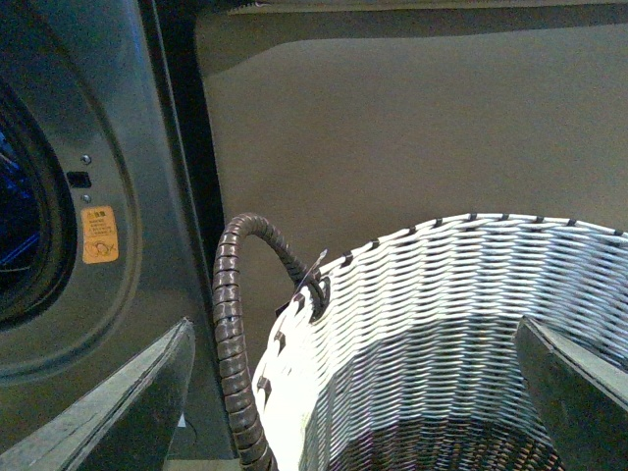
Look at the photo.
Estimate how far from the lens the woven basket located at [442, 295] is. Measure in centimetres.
39.1

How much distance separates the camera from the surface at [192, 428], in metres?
0.518

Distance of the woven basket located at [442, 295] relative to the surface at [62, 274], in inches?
15.4

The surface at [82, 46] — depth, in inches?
11.3

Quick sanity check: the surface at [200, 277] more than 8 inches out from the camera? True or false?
True

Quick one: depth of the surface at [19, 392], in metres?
0.493

